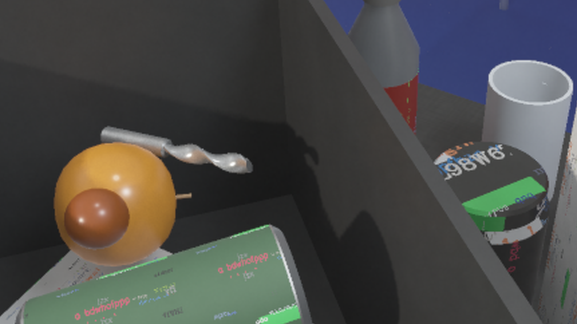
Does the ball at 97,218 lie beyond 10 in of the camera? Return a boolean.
True

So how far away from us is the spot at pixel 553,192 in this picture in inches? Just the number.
25.2

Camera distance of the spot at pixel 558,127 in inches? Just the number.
23.0

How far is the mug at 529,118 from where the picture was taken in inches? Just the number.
22.5

